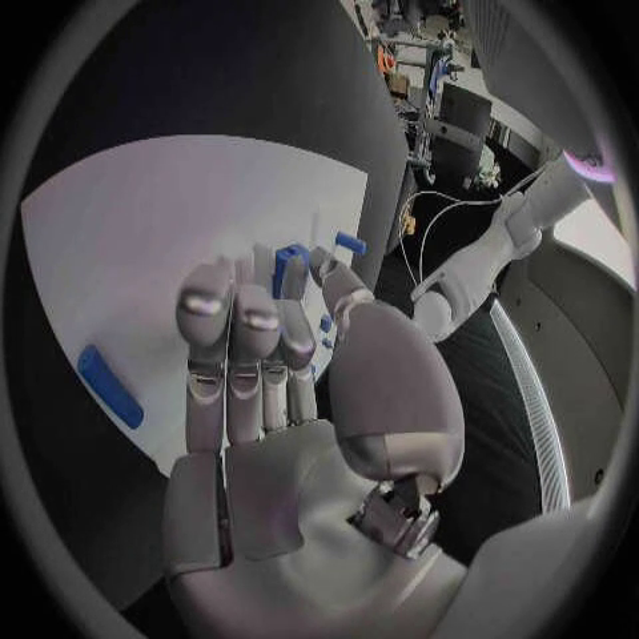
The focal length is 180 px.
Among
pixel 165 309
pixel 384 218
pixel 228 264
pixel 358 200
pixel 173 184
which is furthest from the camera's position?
pixel 384 218

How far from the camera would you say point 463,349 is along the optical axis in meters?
1.328

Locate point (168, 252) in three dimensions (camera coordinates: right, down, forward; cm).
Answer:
(-8.4, -3.1, 8.1)

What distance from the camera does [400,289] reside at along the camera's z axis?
6.064 ft

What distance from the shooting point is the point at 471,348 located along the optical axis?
1357mm

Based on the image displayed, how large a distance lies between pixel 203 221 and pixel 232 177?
31mm

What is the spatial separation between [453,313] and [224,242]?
40.2 centimetres

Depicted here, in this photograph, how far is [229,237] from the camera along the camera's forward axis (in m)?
0.114

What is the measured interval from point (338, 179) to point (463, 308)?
12.37 inches

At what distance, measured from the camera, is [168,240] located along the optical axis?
0.257 feet

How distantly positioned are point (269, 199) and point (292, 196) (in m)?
0.028

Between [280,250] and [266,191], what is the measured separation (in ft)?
0.133

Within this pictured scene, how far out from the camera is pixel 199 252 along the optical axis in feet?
0.322

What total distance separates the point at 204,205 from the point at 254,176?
0.042 m

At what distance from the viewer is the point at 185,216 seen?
0.082 m

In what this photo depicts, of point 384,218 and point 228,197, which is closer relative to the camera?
point 228,197

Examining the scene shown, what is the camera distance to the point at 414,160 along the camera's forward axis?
0.831 m

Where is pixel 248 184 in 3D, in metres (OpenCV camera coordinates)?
(-0.047, -0.077, 0.109)

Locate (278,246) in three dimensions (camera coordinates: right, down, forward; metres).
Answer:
(-0.033, -0.053, 0.160)

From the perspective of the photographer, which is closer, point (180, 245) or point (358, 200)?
point (180, 245)

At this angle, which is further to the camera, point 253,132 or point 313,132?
point 313,132

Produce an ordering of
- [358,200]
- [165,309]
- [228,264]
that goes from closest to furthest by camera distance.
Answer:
[165,309] → [228,264] → [358,200]

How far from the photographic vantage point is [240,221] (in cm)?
11.6
